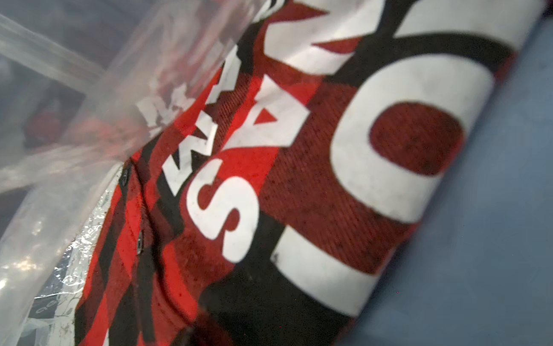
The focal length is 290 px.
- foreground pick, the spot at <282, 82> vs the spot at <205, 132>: spot at <282, 82>
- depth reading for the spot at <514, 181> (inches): 2.8
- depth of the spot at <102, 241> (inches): 8.1
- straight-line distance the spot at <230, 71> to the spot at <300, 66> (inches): 1.6
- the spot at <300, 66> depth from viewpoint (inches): 3.8
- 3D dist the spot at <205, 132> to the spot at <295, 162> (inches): 2.3
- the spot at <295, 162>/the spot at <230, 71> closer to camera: spot at <295, 162>
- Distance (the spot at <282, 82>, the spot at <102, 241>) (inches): 7.4
